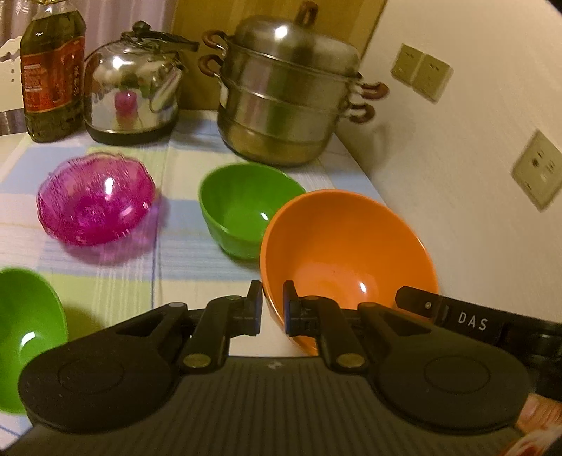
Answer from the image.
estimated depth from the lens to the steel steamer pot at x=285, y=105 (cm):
40.0
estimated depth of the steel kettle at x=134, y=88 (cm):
36.8
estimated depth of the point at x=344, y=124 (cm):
68.9
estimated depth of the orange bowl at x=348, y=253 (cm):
24.4
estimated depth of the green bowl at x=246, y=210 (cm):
38.3
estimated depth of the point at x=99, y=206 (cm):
31.6
